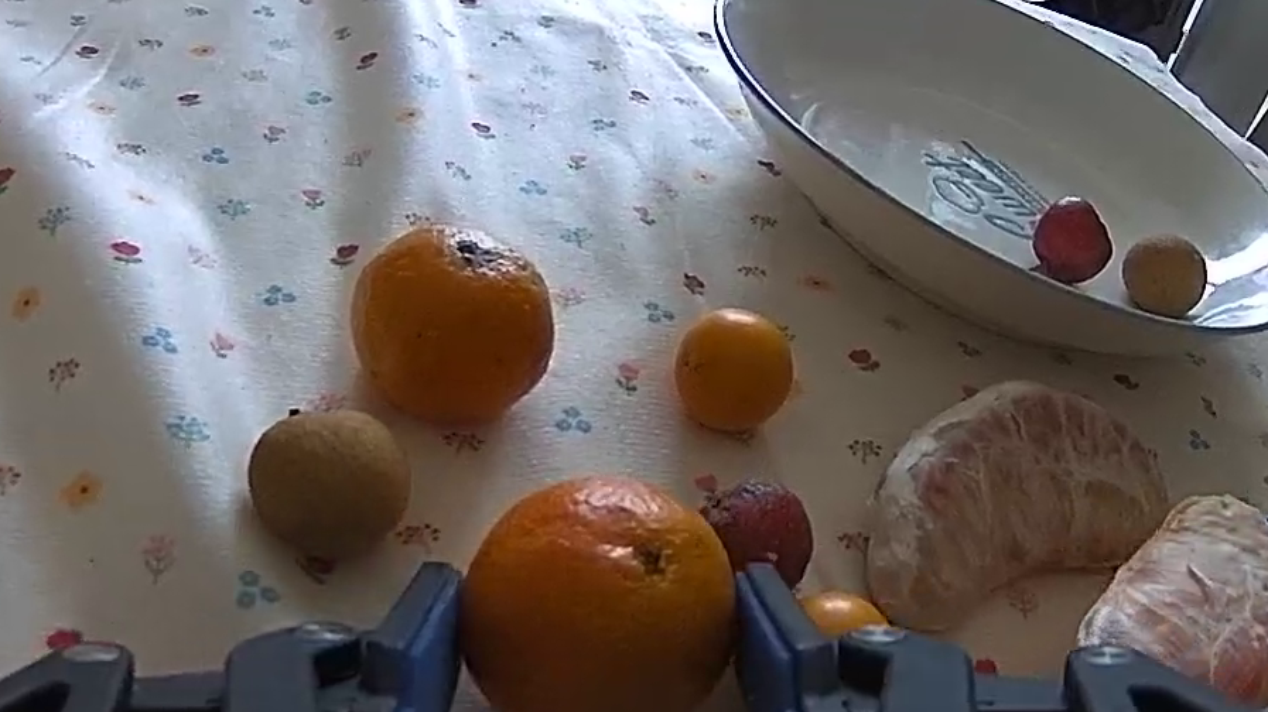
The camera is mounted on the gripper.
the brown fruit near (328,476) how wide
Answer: I'd estimate 2.7 cm.
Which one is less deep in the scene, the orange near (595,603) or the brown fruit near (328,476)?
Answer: Pretty sure it's the orange.
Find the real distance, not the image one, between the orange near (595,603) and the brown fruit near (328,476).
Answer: Roughly 5.7 cm in a straight line.
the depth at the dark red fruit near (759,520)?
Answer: Somewhere near 17.8 cm.
